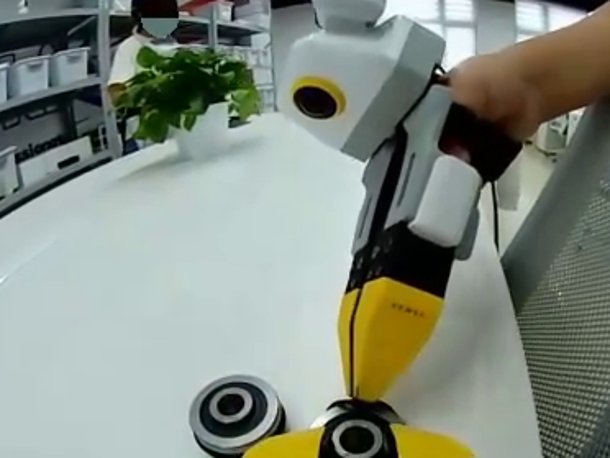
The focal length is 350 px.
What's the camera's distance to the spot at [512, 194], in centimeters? About 103.6 cm.
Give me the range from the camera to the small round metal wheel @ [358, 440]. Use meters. Estimated at 0.110 m.
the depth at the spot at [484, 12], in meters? About 4.343 m.
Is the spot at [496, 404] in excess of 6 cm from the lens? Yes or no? Yes
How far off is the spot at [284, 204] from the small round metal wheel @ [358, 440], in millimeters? The distance is about 329 mm.
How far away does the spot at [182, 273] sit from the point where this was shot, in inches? Maybe 11.3 in.
